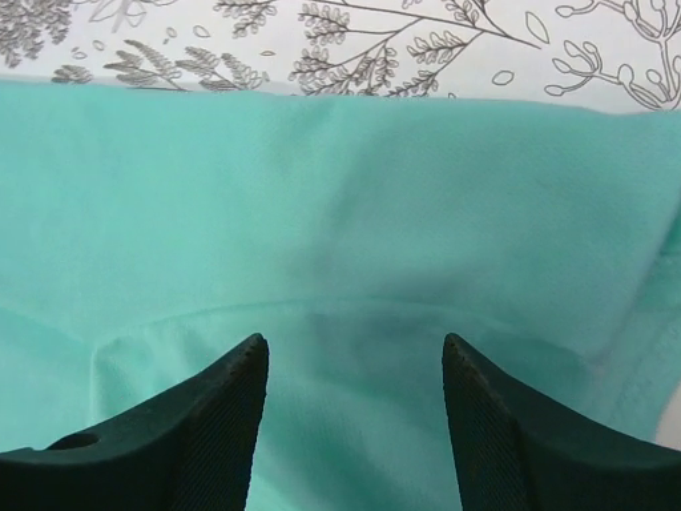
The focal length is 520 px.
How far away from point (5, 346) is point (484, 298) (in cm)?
21.1

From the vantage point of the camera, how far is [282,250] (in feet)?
0.604

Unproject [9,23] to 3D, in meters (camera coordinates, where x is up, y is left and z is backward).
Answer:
(0.099, 0.141, -0.230)

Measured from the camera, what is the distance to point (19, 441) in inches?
9.25

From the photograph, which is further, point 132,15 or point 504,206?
point 132,15

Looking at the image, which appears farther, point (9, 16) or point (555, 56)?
point (9, 16)

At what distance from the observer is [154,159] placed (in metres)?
0.204

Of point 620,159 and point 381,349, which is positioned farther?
point 381,349

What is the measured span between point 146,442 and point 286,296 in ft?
0.367

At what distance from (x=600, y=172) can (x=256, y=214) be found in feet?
0.367

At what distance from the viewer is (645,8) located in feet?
0.488

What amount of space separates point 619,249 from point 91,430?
5.29 inches

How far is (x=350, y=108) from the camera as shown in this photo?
174mm

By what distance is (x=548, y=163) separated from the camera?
14.8 cm

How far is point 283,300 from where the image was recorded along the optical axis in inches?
7.27

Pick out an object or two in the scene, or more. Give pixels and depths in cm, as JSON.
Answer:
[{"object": "mint cloth", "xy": [331, 193], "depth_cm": 17.5}]

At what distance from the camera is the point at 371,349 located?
0.562 ft

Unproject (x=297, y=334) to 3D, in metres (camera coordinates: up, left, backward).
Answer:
(-0.027, 0.015, -0.181)
